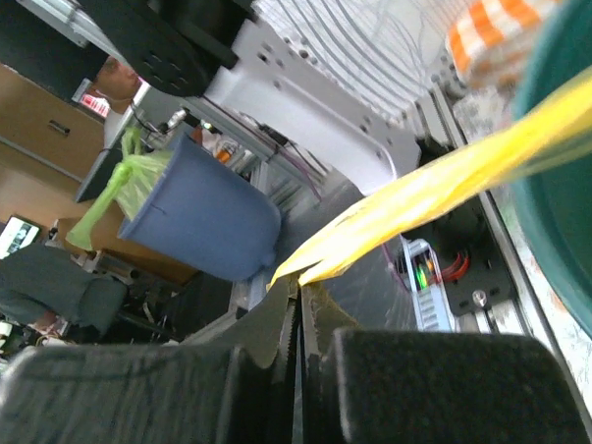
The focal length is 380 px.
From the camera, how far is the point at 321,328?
0.087 meters

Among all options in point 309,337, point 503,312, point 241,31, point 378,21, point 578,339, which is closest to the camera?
point 309,337

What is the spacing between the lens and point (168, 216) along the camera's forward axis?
0.687 metres

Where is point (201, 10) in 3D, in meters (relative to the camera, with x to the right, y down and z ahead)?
(-0.069, -0.155, 0.280)

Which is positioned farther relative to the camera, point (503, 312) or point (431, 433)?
point (503, 312)

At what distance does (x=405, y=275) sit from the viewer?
0.509m

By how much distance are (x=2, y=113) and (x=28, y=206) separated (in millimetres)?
748

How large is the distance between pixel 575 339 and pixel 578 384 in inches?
1.53

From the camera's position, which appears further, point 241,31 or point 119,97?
point 119,97

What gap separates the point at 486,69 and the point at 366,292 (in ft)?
1.118

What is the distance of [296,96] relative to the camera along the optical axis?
31.2 cm

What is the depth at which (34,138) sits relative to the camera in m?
3.048

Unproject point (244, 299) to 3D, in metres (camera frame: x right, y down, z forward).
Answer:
(-0.111, 0.168, 0.831)

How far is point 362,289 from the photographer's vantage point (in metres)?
0.561

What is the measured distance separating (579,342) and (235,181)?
617 mm

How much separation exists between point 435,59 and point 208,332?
0.709 meters

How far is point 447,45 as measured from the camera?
58.1 centimetres

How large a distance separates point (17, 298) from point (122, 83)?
5.710ft

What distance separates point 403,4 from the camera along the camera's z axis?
0.590m

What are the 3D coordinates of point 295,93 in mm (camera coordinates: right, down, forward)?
(-1, -104, 312)

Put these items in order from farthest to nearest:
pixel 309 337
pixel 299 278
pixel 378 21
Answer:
pixel 378 21 → pixel 299 278 → pixel 309 337

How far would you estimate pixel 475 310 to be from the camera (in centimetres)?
41.5

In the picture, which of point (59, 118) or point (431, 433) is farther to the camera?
point (59, 118)
